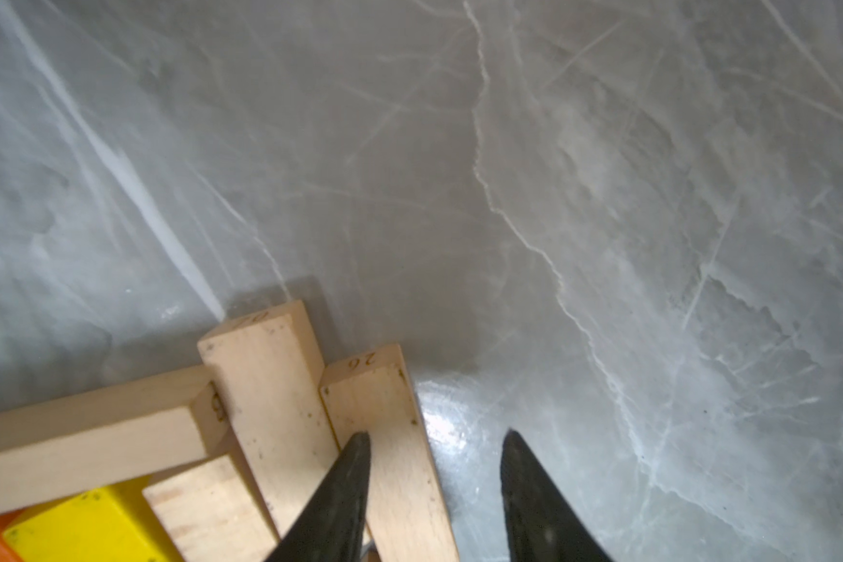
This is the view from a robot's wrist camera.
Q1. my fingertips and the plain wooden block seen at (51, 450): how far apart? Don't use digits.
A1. Ninety-three millimetres

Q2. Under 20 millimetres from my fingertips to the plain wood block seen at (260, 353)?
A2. No

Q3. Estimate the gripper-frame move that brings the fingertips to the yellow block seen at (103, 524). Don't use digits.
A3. Ninety-one millimetres left, then eleven millimetres down, then twelve millimetres back

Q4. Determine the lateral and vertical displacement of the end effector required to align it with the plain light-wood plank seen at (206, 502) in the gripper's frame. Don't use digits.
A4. Sixty-six millimetres left, then ten millimetres down

